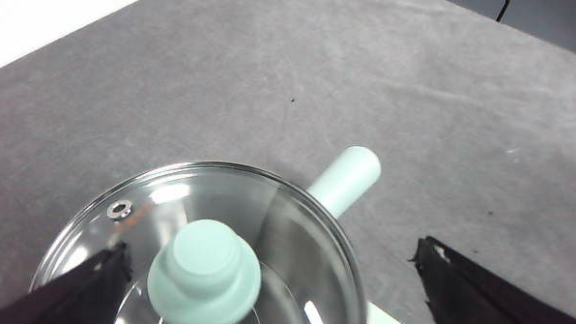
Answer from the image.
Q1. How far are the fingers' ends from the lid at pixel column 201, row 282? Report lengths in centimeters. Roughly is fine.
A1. 6 centimeters

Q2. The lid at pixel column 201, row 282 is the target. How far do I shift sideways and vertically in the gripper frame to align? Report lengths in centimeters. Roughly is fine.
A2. 3 centimeters to the left, 4 centimeters down

